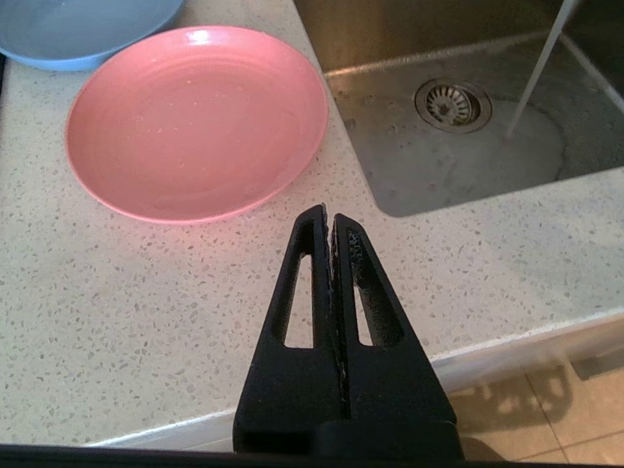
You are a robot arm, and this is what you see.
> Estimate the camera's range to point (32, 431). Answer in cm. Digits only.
23.9
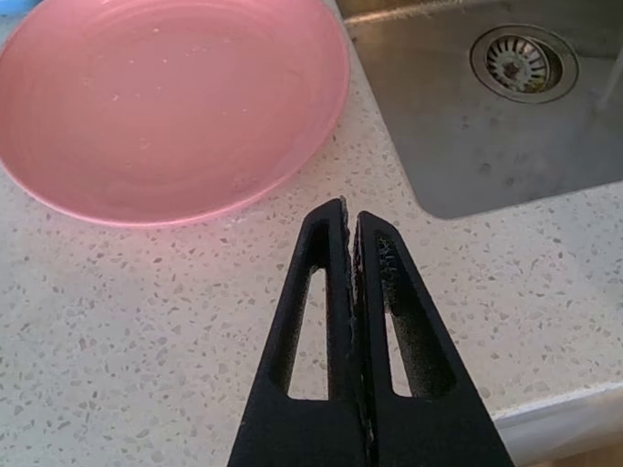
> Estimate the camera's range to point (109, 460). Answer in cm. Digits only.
25.5
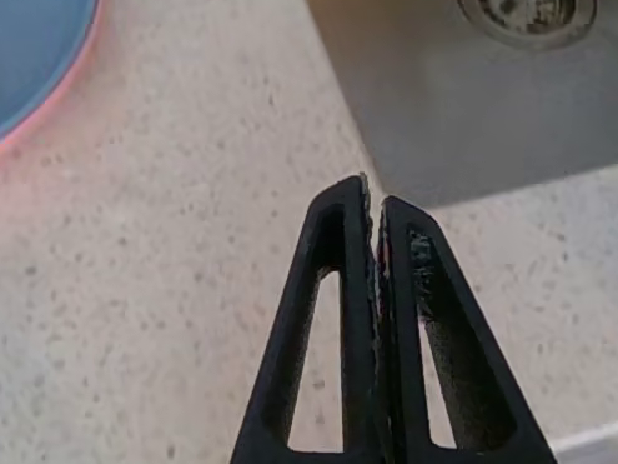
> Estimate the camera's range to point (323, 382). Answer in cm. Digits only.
28.1
